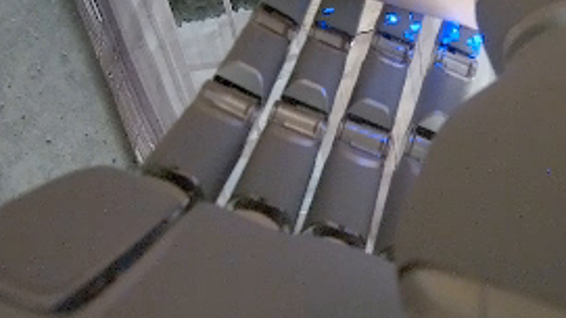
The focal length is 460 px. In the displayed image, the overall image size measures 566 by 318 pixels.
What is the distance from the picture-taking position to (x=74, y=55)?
2.484ft

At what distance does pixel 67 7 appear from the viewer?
0.73 meters

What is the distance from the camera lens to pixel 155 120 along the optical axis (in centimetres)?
76.8

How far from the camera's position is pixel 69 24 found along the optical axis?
74.4 centimetres

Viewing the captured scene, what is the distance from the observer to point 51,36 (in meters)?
0.72

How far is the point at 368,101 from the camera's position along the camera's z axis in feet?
0.42

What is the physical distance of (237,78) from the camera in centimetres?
11.6

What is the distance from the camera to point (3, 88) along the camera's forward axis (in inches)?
25.47

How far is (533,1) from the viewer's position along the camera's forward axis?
0.08 m
